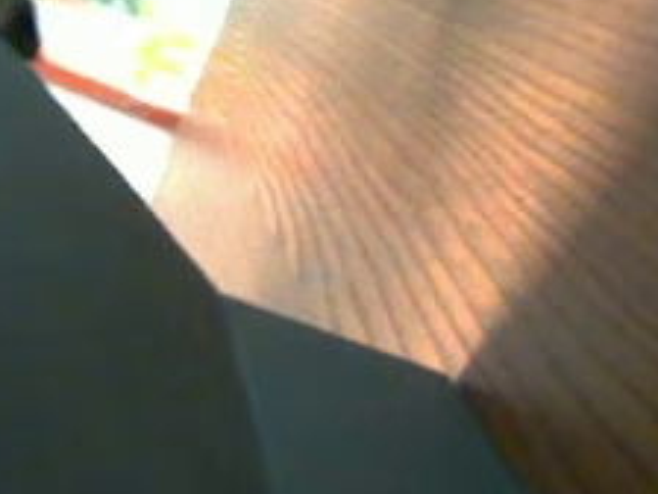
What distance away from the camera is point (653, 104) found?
0.255 meters

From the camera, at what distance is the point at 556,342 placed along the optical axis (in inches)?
10.19

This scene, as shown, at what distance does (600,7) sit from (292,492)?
0.183 meters

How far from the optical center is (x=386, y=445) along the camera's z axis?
23.9 cm

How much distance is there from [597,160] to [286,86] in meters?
0.375

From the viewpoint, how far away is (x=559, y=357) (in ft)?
0.838

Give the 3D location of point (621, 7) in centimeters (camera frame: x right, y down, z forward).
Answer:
(8.7, -7.1, 28.4)

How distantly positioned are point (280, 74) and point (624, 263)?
0.426 m

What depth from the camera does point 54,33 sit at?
0.944m

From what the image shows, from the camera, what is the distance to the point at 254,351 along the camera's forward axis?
0.842ft

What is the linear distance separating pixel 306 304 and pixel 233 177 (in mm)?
238

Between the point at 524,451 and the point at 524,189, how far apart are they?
0.087 meters

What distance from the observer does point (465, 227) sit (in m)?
0.327

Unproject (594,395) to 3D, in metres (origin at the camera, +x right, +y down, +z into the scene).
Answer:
(0.066, 0.037, 0.236)

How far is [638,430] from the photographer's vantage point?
21.7 centimetres

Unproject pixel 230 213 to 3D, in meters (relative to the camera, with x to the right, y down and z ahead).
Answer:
(-0.066, -0.022, 0.641)

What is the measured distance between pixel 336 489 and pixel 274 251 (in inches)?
12.56

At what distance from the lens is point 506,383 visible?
0.273 m
